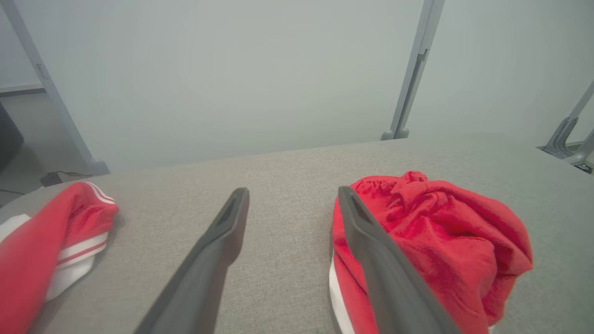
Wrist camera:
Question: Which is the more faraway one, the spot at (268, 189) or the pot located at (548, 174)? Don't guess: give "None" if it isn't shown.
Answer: None

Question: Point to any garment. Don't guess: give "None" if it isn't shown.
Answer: (445, 246)

